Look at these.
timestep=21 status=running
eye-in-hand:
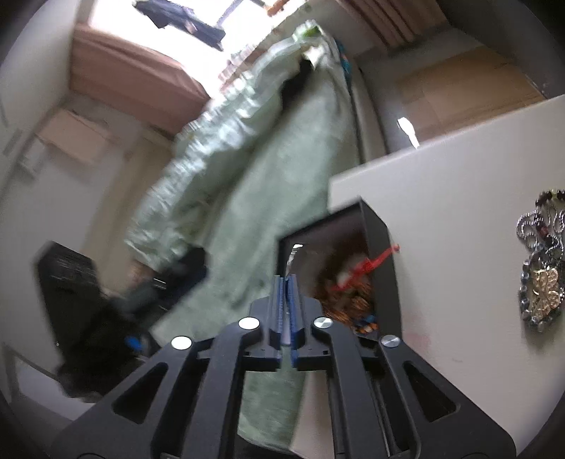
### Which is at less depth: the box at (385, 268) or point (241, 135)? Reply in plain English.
Going with the box at (385, 268).

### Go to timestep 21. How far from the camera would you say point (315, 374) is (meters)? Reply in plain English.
That's 0.191m.

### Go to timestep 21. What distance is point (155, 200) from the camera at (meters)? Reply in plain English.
It's 1.169m away.

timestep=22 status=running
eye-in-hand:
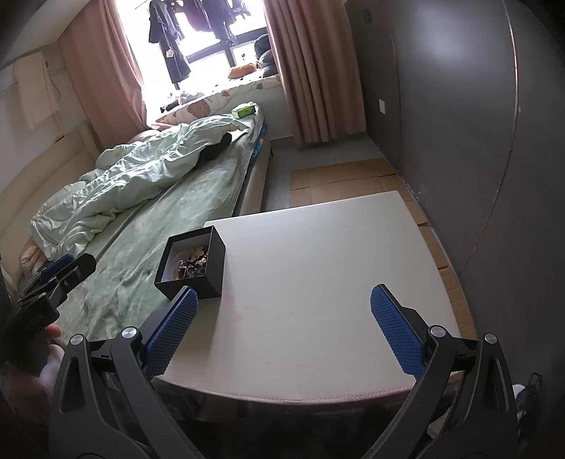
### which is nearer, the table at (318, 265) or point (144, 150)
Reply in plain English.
The table at (318, 265), I think.

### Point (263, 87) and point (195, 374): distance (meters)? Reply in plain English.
I get 1.806m.

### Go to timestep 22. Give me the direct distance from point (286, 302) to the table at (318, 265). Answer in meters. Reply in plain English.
I get 0.078m.

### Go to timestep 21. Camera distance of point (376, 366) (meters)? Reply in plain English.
Roughly 0.060m.

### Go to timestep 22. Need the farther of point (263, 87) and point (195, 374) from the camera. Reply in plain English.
My answer is point (263, 87).

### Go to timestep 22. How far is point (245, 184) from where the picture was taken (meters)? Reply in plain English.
About 0.943m.

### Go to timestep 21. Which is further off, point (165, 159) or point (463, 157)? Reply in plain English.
The farther one is point (165, 159).

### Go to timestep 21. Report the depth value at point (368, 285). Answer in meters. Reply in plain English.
0.164m or so.

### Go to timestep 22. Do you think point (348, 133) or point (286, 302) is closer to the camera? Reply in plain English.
Pretty sure it's point (286, 302).

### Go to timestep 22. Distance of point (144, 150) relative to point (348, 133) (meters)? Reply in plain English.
About 1.506m.

